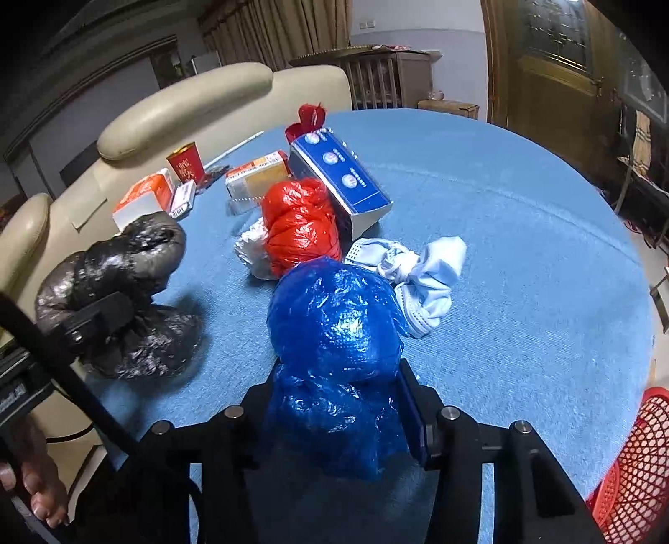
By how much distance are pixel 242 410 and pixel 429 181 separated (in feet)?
0.971

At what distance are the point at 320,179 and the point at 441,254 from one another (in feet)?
0.308

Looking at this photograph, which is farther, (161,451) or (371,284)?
(371,284)

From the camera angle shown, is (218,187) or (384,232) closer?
(384,232)

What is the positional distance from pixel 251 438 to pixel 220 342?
12.5 centimetres

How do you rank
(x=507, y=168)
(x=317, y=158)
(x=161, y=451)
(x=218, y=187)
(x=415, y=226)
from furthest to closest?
(x=218, y=187) → (x=507, y=168) → (x=415, y=226) → (x=317, y=158) → (x=161, y=451)

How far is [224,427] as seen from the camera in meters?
0.066

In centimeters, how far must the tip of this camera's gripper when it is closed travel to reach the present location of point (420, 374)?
4.8

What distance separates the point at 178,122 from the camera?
0.424m

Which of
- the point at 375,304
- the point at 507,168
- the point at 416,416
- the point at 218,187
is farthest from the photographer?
the point at 218,187

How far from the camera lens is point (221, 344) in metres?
0.175

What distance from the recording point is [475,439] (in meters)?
0.060

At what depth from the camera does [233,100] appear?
507 millimetres

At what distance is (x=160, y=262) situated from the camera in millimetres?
107

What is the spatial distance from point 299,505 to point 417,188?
0.302 metres

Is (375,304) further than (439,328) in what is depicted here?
No

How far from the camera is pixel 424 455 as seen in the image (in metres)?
0.061

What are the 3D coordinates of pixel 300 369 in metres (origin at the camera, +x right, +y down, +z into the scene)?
(-0.014, 0.028, 0.091)

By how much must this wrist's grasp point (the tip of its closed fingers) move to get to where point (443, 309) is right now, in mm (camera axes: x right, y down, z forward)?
(63, -27, 17)

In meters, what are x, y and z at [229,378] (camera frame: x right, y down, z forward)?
(-0.073, 0.057, 0.156)

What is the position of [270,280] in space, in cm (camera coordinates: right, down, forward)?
(-5.6, -1.1, 20.8)

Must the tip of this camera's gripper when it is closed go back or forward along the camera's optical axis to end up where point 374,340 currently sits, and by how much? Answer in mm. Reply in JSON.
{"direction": "back", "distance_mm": 37}

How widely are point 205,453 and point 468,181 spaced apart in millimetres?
339

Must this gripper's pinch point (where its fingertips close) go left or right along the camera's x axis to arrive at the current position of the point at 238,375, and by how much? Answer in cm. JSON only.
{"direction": "left", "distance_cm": 6.8}

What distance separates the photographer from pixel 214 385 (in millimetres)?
154

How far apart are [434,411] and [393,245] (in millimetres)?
116

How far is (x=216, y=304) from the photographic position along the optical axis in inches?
7.96
